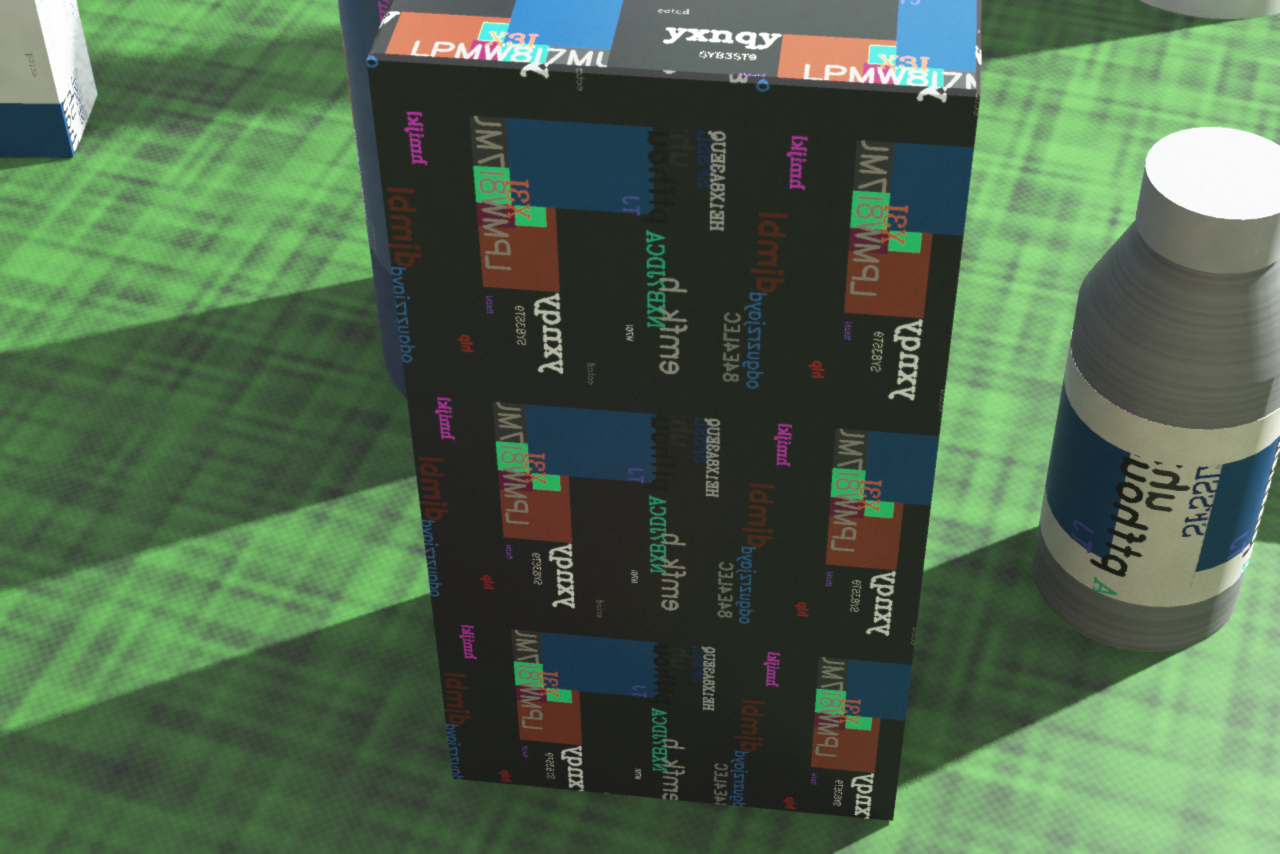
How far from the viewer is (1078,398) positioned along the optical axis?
426 mm

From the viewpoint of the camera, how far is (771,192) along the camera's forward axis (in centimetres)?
31.8

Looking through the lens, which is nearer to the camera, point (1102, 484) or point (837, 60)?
point (837, 60)

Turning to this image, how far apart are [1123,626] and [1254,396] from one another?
0.07 m

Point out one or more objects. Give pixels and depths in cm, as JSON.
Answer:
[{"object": "box", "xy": [677, 377], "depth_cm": 34.7}]

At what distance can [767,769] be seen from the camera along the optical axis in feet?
1.36

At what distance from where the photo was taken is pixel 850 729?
0.40 m

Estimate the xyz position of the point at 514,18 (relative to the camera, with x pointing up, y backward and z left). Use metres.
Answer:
(0.063, -0.317, 0.019)

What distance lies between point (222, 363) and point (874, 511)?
0.23 m

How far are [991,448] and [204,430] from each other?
0.639 ft

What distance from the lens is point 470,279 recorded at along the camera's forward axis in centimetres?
33.8

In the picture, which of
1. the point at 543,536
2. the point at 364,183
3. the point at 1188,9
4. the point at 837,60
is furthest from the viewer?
the point at 1188,9

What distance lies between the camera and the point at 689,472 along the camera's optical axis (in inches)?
14.23

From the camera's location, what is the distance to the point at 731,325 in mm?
337

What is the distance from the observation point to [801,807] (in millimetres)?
423

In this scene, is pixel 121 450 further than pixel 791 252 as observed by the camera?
Yes

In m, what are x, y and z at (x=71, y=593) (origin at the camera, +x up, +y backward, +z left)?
(-0.038, -0.472, 0.131)

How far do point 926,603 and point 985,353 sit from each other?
9.0 cm
